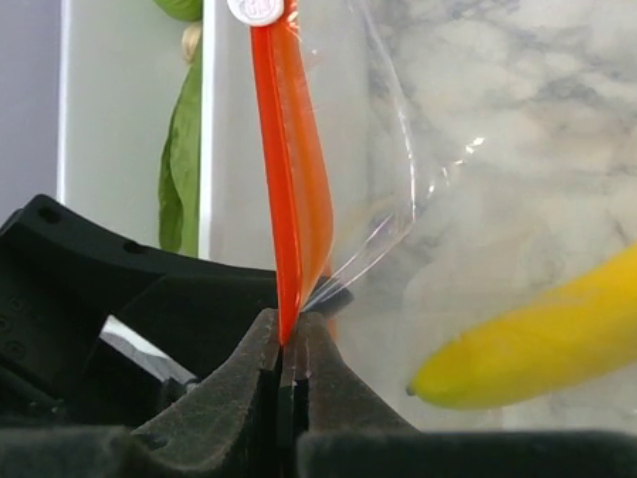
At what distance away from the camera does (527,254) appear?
344 mm

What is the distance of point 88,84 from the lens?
594mm

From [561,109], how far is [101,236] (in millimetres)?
245

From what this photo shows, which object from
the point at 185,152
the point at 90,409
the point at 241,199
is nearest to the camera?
the point at 90,409

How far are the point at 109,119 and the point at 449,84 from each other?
1.166 ft

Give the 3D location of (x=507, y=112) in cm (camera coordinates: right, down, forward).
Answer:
(11.0, -7.3, 35.8)

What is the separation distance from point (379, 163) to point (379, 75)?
2.60 inches

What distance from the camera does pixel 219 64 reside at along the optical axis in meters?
0.34

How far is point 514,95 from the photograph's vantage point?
35.4cm

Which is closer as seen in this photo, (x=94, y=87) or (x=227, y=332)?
(x=227, y=332)

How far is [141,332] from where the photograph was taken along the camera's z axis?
0.23m

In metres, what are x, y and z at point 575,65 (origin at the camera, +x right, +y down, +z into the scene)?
(0.136, -0.091, 0.324)

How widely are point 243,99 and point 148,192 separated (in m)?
0.29

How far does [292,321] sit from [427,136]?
0.30 metres

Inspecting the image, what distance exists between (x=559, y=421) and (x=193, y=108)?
392 millimetres

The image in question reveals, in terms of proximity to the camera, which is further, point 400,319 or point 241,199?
point 400,319

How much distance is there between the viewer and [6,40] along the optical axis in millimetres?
622

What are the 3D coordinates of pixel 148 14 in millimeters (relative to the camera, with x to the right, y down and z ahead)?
(-173, -228, 626)

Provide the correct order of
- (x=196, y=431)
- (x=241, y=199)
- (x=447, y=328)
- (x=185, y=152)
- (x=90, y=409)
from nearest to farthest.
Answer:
(x=196, y=431), (x=90, y=409), (x=241, y=199), (x=447, y=328), (x=185, y=152)

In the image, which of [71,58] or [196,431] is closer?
[196,431]

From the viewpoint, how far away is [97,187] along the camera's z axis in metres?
0.59

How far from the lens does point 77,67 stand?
0.59 m

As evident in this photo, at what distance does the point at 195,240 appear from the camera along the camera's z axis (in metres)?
0.55
